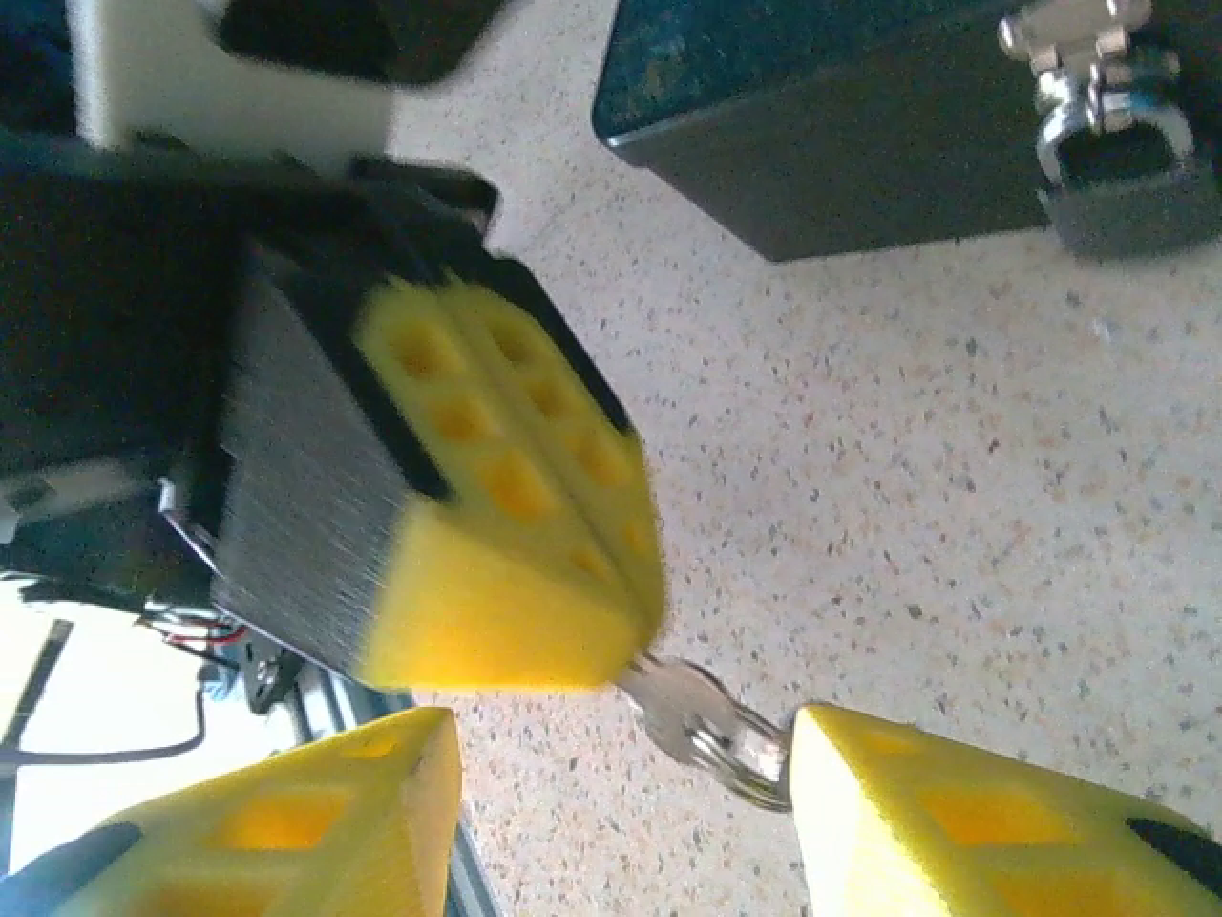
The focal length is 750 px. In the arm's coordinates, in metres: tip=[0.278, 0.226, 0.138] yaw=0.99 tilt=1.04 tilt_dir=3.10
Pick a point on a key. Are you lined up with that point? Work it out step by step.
Key: at (669, 703)
Where the gripper would land if lowered straight down: (744, 745)
Offset right in the image ≈ -0.009 m
Offset up in the image ≈ 0.006 m
Image right, in the arm's axes = (cos(yaw), sin(yaw)) = (cos(0.99), sin(0.99)) = (0.549, 0.836)
Image up, in the arm's axes = (-sin(yaw), cos(yaw)) = (-0.836, 0.549)
Move = offset right × image right + offset up × image up = -0.009 × (0.549, 0.836) + 0.006 × (-0.836, 0.549) = (-0.010, -0.004) m
Target = tip + move = (0.278, 0.226) + (-0.010, -0.004) = (0.268, 0.222) m
Distance to move = √((-0.010)² + (-0.004)²) = 0.011 m
Lined up (within 0.02 m)? 0.011 < 0.02, so yes
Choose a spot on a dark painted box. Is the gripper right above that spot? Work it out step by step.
Dark painted box: at (821, 115)
Where the gripper would land if lowered straight down: (744, 745)
Offset right in the image ≈ 0.014 m
Offset up in the image ≈ 0.137 m
Image right, in the arm's axes = (cos(yaw), sin(yaw)) = (cos(0.99), sin(0.99)) = (0.549, 0.836)
Image up, in the arm's axes = (-sin(yaw), cos(yaw)) = (-0.836, 0.549)
Move = offset right × image right + offset up × image up = 0.014 × (0.549, 0.836) + 0.137 × (-0.836, 0.549) = (-0.107, 0.087) m
Target = tip + move = (0.278, 0.226) + (-0.107, 0.087) = (0.171, 0.313) m
Distance to move = √((-0.107)² + 0.087²) = 0.138 m
Lined up (within 0.02 m)? 0.138 ≥ 0.02, so no
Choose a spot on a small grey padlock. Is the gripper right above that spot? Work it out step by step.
Small grey padlock: at (1117, 191)
Where the gripper would land if lowered straight down: (744, 745)
Offset right in the image ≈ 0.062 m
Offset up in the image ≈ 0.109 m
Image right, in the arm's axes = (cos(yaw), sin(yaw)) = (cos(0.99), sin(0.99)) = (0.549, 0.836)
Image up, in the arm's axes = (-sin(yaw), cos(yaw)) = (-0.836, 0.549)
Move = offset right × image right + offset up × image up = 0.062 × (0.549, 0.836) + 0.109 × (-0.836, 0.549) = (-0.057, 0.112) m
Target = tip + move = (0.278, 0.226) + (-0.057, 0.112) = (0.221, 0.338) m
Distance to move = √((-0.057)² + 0.112²) = 0.126 m
Lined up (within 0.02 m)? 0.126 ≥ 0.02, so no
